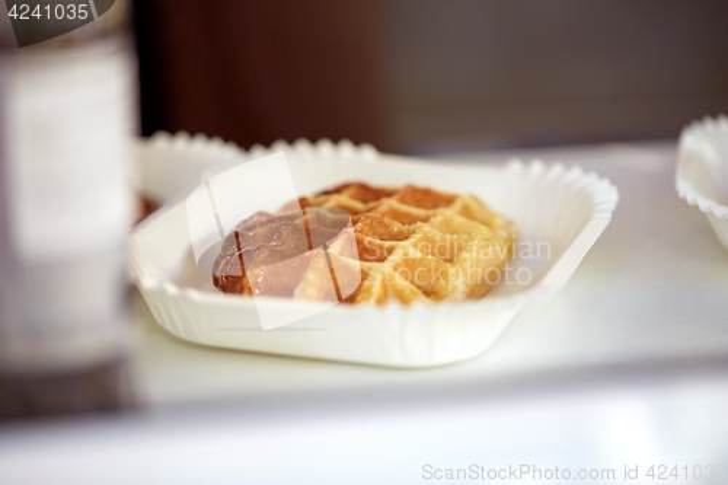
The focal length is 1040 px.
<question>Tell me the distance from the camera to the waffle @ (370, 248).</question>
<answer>374 mm</answer>
